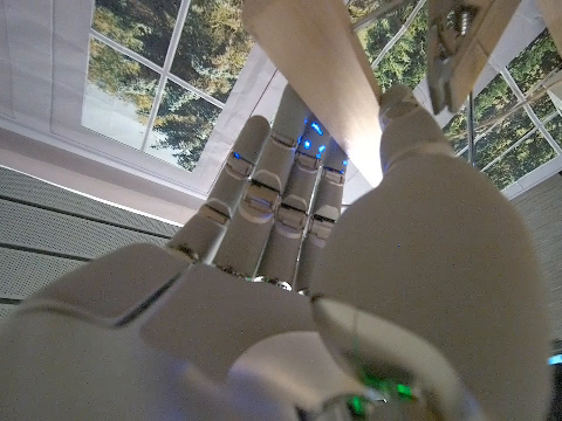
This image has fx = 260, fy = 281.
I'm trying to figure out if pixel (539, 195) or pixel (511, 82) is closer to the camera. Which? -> pixel (511, 82)
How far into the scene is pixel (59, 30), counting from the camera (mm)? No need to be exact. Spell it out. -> four hundred eighty-three millimetres
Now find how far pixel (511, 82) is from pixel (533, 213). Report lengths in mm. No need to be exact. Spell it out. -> one thousand four hundred twenty-nine millimetres
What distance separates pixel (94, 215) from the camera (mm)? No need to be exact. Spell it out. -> one thousand three hundred seventy-five millimetres
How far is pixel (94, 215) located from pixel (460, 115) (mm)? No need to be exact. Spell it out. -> one thousand five hundred seventy-eight millimetres
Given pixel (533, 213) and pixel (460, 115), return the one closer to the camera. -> pixel (460, 115)
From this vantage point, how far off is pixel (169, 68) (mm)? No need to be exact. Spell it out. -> five hundred twenty-five millimetres
